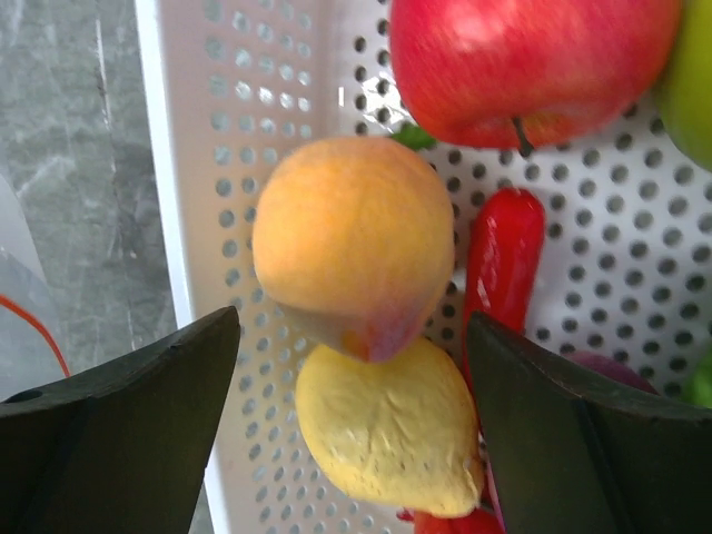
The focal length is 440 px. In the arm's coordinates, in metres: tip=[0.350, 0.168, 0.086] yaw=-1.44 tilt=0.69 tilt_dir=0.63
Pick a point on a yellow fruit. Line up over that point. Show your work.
Yellow fruit: pixel (354, 249)
Spot straight below the gripper: (349, 318)
Error right in the picture ≈ 0.006 m
Error up in the picture ≈ 0.027 m
Picture right, in the arm's axes = (cos(yaw), sin(yaw)) = (cos(-1.44), sin(-1.44)) = (0.130, -0.991)
Picture up, in the arm's axes = (-sin(yaw), cos(yaw)) = (0.991, 0.130)
Move = error right × picture right + error up × picture up = 0.006 × (0.130, -0.991) + 0.027 × (0.991, 0.130) = (0.028, -0.002) m
Target = tip + move = (0.350, 0.168) + (0.028, -0.002) = (0.378, 0.166) m
Length of the move = √(0.028² + (-0.002)²) = 0.028 m
Already lined up (within 0.02 m)? 0.028 ≥ 0.02, so no
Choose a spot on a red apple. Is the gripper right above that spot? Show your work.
Red apple: pixel (523, 75)
Spot straight below the gripper: (349, 318)
Error right in the picture ≈ 0.050 m
Error up in the picture ≈ 0.074 m
Picture right, in the arm's axes = (cos(yaw), sin(yaw)) = (cos(-1.44), sin(-1.44)) = (0.130, -0.991)
Picture up, in the arm's axes = (-sin(yaw), cos(yaw)) = (0.991, 0.130)
Move = error right × picture right + error up × picture up = 0.050 × (0.130, -0.991) + 0.074 × (0.991, 0.130) = (0.080, -0.040) m
Target = tip + move = (0.350, 0.168) + (0.080, -0.040) = (0.430, 0.128) m
Length of the move = √(0.080² + (-0.040)²) = 0.089 m
Lined up (within 0.02 m)? 0.089 ≥ 0.02, so no
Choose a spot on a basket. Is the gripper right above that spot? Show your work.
Basket: pixel (250, 78)
Spot straight below the gripper: (349, 318)
Error right in the picture ≈ -0.049 m
Error up in the picture ≈ 0.081 m
Picture right, in the arm's axes = (cos(yaw), sin(yaw)) = (cos(-1.44), sin(-1.44)) = (0.130, -0.991)
Picture up, in the arm's axes = (-sin(yaw), cos(yaw)) = (0.991, 0.130)
Move = error right × picture right + error up × picture up = -0.049 × (0.130, -0.991) + 0.081 × (0.991, 0.130) = (0.074, 0.059) m
Target = tip + move = (0.350, 0.168) + (0.074, 0.059) = (0.424, 0.227) m
Length of the move = √(0.074² + 0.059²) = 0.095 m
Lined up (within 0.02 m)? 0.095 ≥ 0.02, so no
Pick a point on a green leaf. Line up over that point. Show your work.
Green leaf: pixel (412, 136)
Spot straight below the gripper: (349, 318)
Error right in the picture ≈ 0.005 m
Error up in the picture ≈ 0.060 m
Picture right, in the arm's axes = (cos(yaw), sin(yaw)) = (cos(-1.44), sin(-1.44)) = (0.130, -0.991)
Picture up, in the arm's axes = (-sin(yaw), cos(yaw)) = (0.991, 0.130)
Move = error right × picture right + error up × picture up = 0.005 × (0.130, -0.991) + 0.060 × (0.991, 0.130) = (0.060, 0.003) m
Target = tip + move = (0.350, 0.168) + (0.060, 0.003) = (0.410, 0.171) m
Length of the move = √(0.060² + 0.003²) = 0.060 m
Already lined up (within 0.02 m)? 0.060 ≥ 0.02, so no
